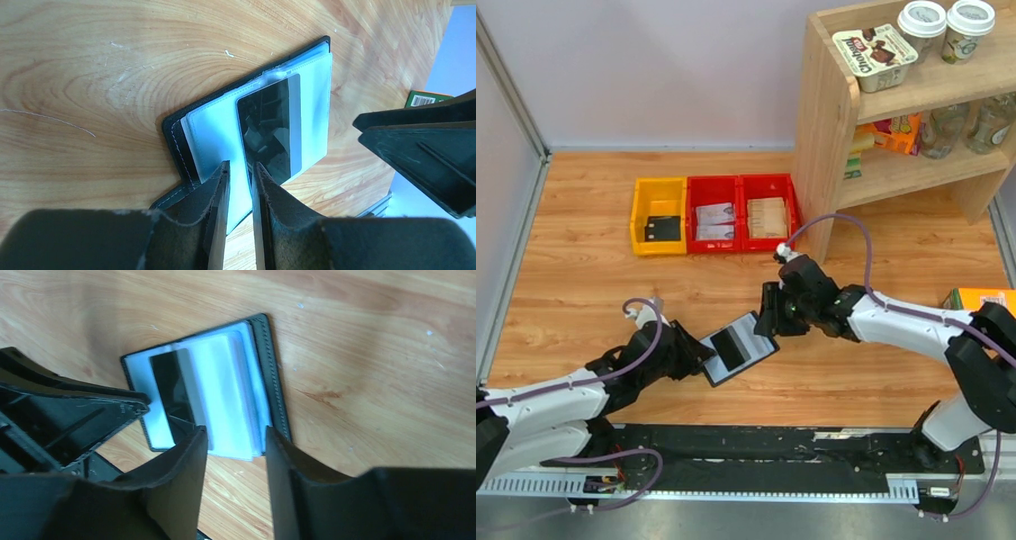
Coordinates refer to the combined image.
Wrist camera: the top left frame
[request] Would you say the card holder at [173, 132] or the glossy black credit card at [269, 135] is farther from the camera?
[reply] glossy black credit card
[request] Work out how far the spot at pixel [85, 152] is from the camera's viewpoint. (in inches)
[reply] 3.9
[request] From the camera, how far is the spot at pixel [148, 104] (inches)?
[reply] 4.4
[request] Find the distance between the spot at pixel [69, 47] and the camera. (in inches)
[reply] 3.4
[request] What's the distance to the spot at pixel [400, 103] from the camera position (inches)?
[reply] 18.3
